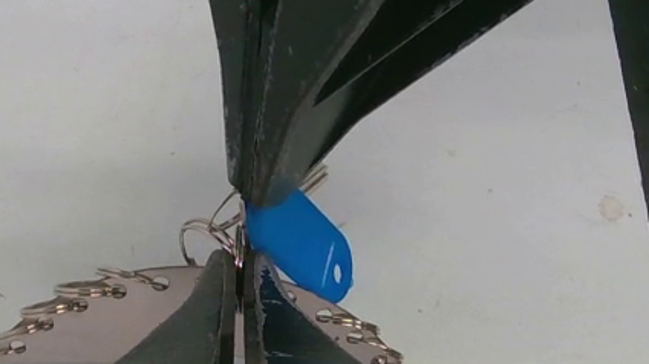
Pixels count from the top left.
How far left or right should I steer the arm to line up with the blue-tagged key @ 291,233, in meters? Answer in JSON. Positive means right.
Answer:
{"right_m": 0.014}
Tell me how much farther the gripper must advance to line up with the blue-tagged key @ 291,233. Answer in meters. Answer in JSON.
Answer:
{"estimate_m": 0.012}
